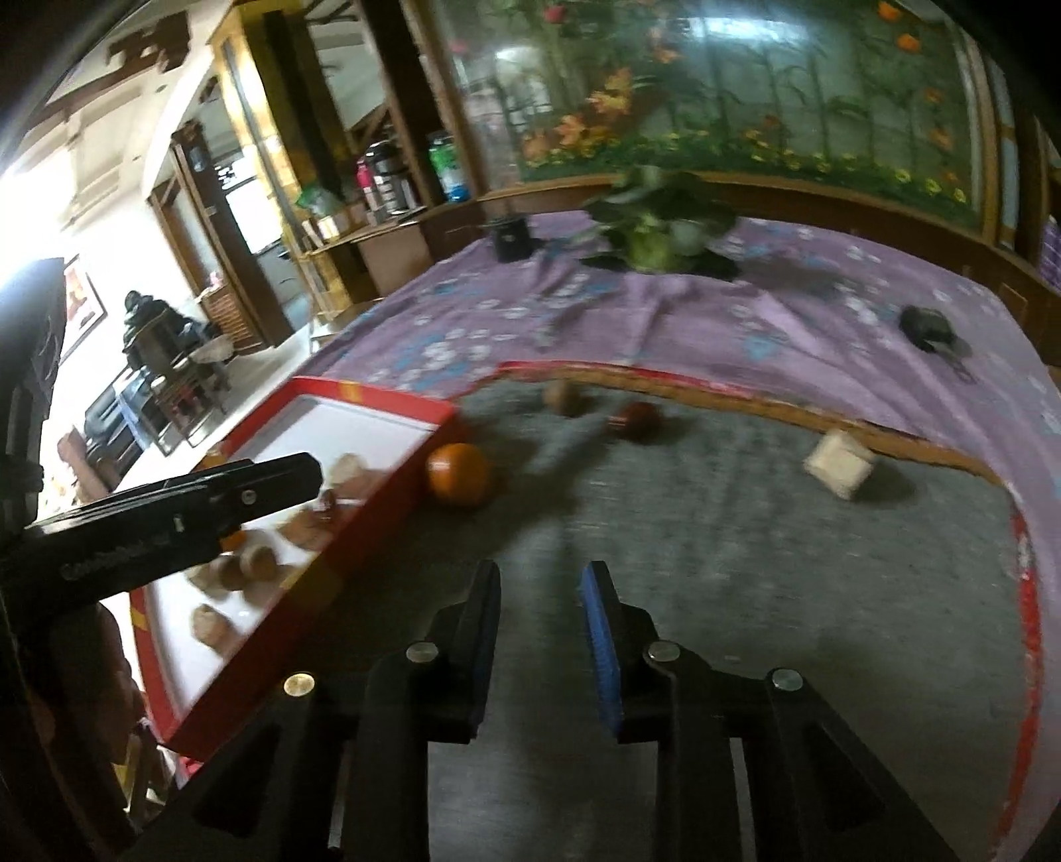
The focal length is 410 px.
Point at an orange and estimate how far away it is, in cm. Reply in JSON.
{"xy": [458, 471], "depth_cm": 20.1}
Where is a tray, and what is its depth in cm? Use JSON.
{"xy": [282, 615], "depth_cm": 16.0}
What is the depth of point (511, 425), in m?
0.255
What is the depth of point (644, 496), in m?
0.197
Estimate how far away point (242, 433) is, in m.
0.334
